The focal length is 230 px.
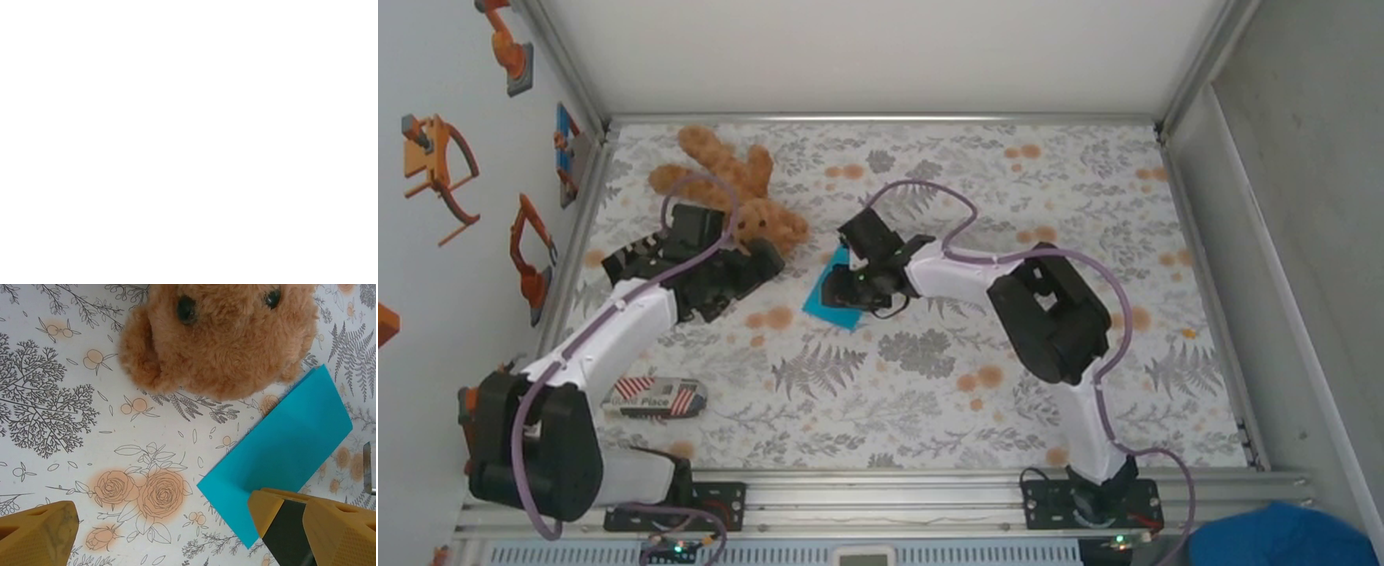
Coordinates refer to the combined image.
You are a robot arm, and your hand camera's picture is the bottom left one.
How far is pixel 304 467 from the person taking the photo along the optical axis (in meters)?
0.271

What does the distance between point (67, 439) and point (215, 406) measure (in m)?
0.126

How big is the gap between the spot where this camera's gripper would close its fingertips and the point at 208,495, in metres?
0.129

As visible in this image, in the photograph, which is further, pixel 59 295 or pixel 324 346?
pixel 324 346

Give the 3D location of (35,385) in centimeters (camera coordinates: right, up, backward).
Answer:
(-10.0, 2.6, -15.3)

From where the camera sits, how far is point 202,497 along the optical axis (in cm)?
21.4

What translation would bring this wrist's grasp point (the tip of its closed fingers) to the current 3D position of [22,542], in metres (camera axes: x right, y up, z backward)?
(-0.048, 0.001, 0.029)

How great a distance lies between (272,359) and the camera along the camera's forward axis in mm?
134

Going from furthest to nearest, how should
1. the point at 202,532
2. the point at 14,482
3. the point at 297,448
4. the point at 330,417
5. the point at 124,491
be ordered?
1. the point at 330,417
2. the point at 297,448
3. the point at 202,532
4. the point at 124,491
5. the point at 14,482

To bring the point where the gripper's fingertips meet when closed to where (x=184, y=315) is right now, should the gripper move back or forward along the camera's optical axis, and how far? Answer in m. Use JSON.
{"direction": "forward", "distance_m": 0.031}

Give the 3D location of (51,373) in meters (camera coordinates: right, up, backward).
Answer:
(-0.091, 0.035, -0.156)

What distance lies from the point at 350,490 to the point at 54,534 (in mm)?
367

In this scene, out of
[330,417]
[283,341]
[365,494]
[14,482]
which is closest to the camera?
[283,341]

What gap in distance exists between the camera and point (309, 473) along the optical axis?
0.907ft

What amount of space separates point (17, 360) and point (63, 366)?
2.6 centimetres

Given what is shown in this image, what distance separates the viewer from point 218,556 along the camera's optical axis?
226 mm

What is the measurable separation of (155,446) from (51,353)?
10.1 cm

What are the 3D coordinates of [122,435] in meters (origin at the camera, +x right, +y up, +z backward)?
(-0.049, -0.008, -0.179)

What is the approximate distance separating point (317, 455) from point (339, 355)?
130 millimetres

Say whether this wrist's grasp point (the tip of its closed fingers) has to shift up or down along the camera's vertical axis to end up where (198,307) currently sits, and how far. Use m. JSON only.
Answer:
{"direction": "up", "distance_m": 0.096}

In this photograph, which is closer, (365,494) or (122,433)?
(122,433)

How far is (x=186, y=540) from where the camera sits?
0.209 m

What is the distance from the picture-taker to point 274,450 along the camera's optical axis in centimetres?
24.9

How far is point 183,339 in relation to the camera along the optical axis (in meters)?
0.135

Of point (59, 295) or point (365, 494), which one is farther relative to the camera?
point (365, 494)

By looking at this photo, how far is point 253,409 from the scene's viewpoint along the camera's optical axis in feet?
0.770

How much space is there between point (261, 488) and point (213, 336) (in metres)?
0.176
